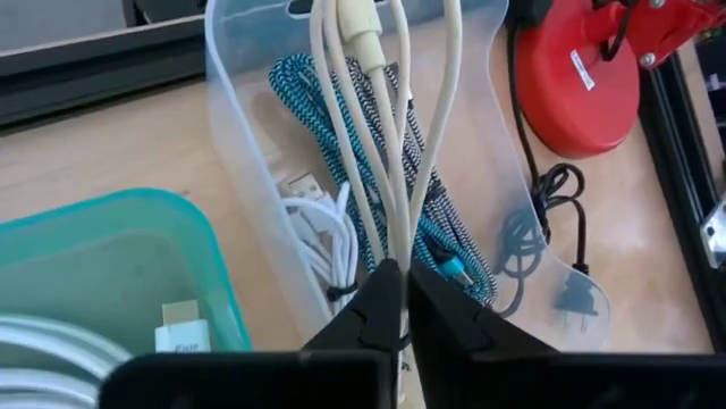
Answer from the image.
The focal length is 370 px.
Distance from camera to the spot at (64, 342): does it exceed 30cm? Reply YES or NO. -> NO
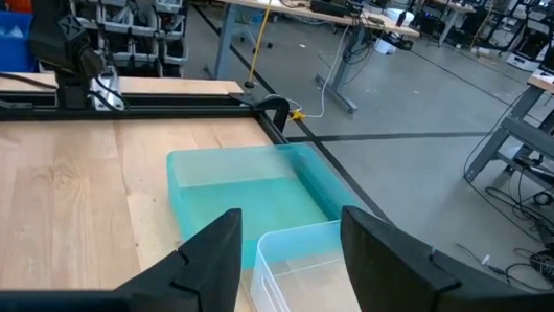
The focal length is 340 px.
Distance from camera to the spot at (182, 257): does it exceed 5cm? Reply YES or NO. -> YES
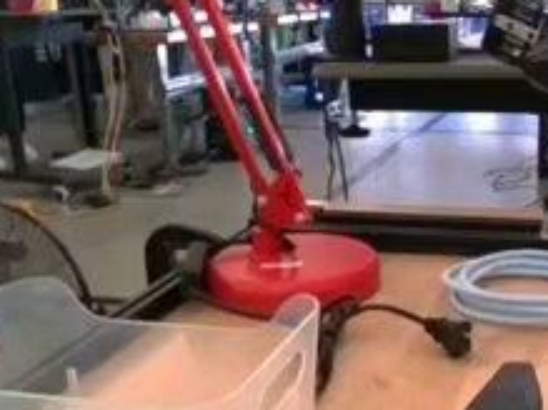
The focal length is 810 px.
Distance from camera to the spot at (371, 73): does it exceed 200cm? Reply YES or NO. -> NO
